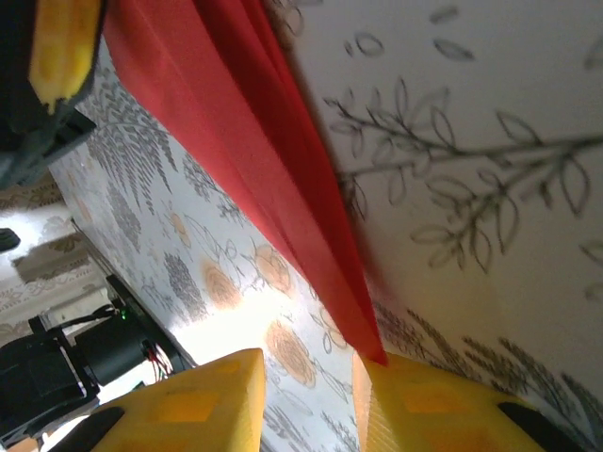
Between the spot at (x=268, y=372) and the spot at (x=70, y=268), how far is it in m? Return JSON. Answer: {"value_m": 0.617}
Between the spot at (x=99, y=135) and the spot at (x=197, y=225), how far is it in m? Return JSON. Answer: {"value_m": 0.112}
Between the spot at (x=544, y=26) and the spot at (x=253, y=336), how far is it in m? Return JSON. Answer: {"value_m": 0.144}
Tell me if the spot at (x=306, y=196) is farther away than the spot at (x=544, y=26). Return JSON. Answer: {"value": true}
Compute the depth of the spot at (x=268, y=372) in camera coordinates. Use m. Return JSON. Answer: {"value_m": 0.164}
